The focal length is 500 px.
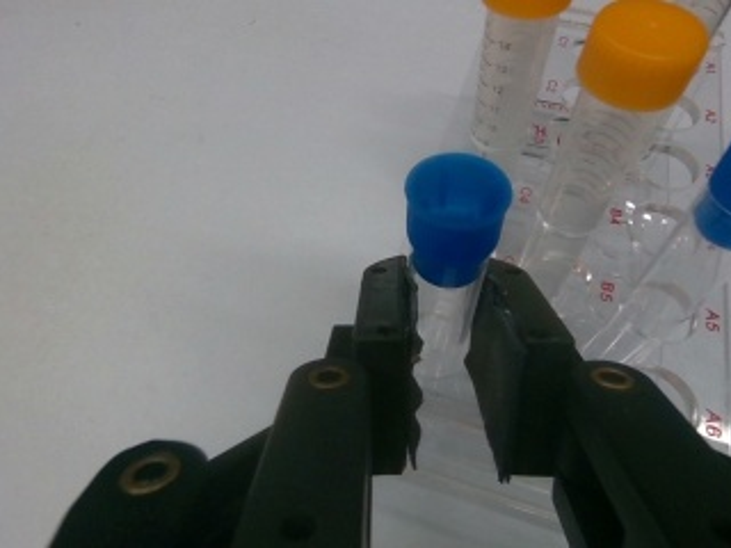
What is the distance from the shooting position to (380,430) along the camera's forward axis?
0.258 feet

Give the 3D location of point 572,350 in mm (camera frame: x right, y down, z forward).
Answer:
(31, 11, 73)

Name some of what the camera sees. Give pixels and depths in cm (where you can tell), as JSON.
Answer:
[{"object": "clear rack", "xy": [697, 377]}, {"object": "blue-capped tube", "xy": [455, 229], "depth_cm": 6.7}]

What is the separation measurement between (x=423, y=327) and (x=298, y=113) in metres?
0.199

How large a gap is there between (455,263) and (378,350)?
0.057 feet

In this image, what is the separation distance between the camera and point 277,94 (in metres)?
0.267

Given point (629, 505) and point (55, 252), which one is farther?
point (55, 252)

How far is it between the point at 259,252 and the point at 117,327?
2.44 inches

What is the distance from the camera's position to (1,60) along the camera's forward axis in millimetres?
298

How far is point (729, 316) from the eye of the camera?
0.599 feet

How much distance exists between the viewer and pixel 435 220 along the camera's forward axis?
6.8cm

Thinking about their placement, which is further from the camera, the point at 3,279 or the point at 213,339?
the point at 3,279

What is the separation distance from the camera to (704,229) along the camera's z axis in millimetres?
88

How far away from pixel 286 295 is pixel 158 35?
8.05 inches

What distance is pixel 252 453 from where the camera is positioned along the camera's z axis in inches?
2.68

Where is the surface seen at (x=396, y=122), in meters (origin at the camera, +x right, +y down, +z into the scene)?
(0.016, -0.077, 0.251)

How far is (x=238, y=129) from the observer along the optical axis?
0.255 metres

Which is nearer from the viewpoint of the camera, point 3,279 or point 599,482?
point 599,482
